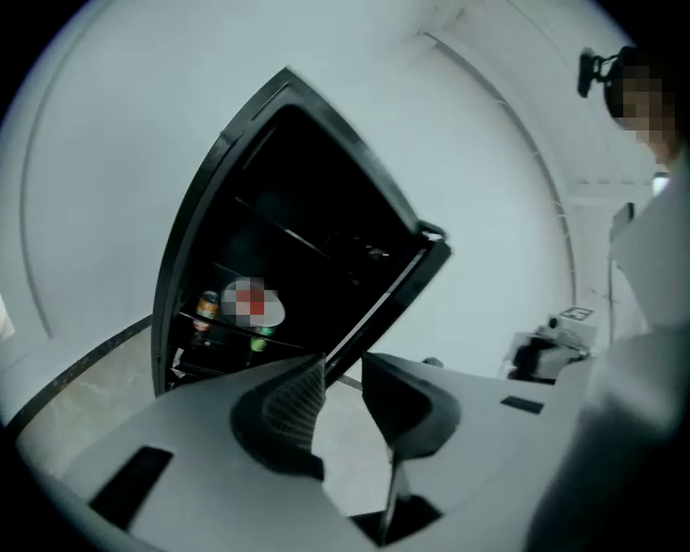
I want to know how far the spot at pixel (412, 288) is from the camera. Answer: 30.8 cm
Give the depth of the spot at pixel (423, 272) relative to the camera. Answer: 29.9 cm
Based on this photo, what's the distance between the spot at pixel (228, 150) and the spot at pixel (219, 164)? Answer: 1.7 cm
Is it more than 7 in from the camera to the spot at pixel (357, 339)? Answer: yes
